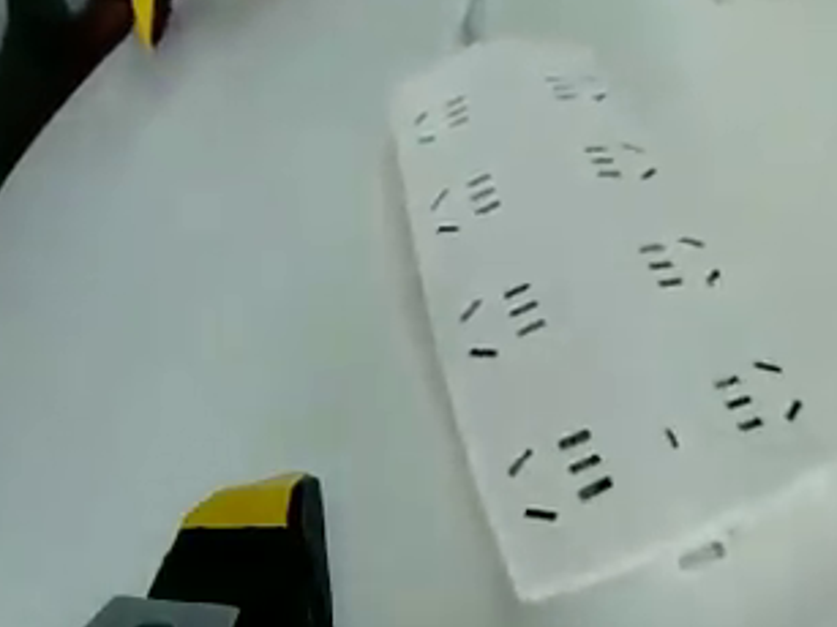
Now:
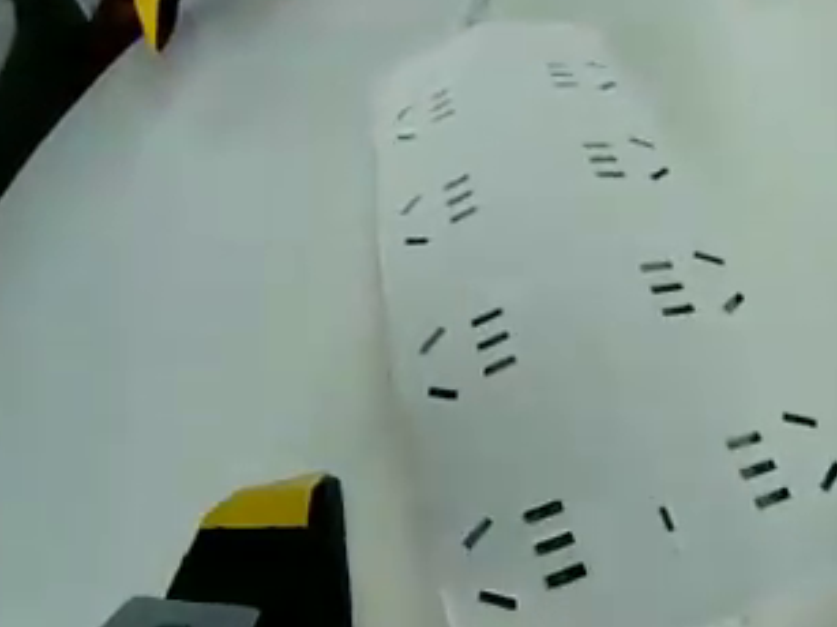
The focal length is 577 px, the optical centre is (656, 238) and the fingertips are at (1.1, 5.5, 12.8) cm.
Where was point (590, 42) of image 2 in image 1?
[583, 58]
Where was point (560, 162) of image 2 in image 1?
[566, 164]
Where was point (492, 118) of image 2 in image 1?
[504, 125]
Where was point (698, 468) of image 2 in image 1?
[690, 402]
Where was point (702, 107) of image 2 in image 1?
[678, 113]
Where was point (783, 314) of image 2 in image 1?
[756, 288]
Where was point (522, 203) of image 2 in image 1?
[537, 198]
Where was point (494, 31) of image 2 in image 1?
[498, 47]
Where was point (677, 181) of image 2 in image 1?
[663, 179]
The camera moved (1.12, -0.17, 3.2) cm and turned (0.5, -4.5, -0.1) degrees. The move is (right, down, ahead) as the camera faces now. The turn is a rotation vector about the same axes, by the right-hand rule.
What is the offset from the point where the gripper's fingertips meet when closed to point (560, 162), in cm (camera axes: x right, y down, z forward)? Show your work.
Same point in image 1: (566, 164)
Lens distortion: small
Corrected for the turn = (566, 164) rotated by (-0.5, 4.5, 0.1) degrees = (612, 170)
Disparity in x = 612 - 560 = 52 px
Pixels from centre = 612 - 656 = -44 px
Depth = (focal length × move right - pixels from centre × move ahead) / disparity = (577 × 1.12 - (-44) × 3.2) / 52 = (646.24 - (-140.8)) / 52 = 787.04 / 52 = 15.1 cm
Right of the camera = (x - centre x) × depth / focal length = (560 - 656) × 15.1 / 577 = -2.5 cm
Down from the camera = (y - centre y) × depth / focal length = (162 - 238) × 15.1 / 577 = -2.0 cm
From the fingertips = (right, down, depth) - fingertips = (-2.5, -2.0, 15.1) - (1.1, 5.5, 12.8) = (-3.6, -7.5, 2.3) cm
Between the fingers? no
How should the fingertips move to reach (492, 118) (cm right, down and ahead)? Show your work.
Same point in image 1: (504, 125)
Lens distortion: small
Corrected for the turn = (504, 125) rotated by (-0.5, 4.5, 0.1) degrees = (552, 132)
Disparity in x = 552 - 492 = 60 px
Pixels from centre = 552 - 656 = -104 px
Depth = (focal length × move right - pixels from centre × move ahead) / disparity = (577 × 1.12 - (-104) × 3.2) / 60 = (646.24 - (-332.8)) / 60 = 979.04 / 60 = 16.3 cm
Right of the camera ≈ -4.9 cm
Down from the camera ≈ -3.5 cm
From the fingertips = (right, down, depth) - fingertips = (-4.9, -3.5, 16.3) - (1.1, 5.5, 12.8) = (-6.0, -9.0, 3.5) cm
Between the fingers? no
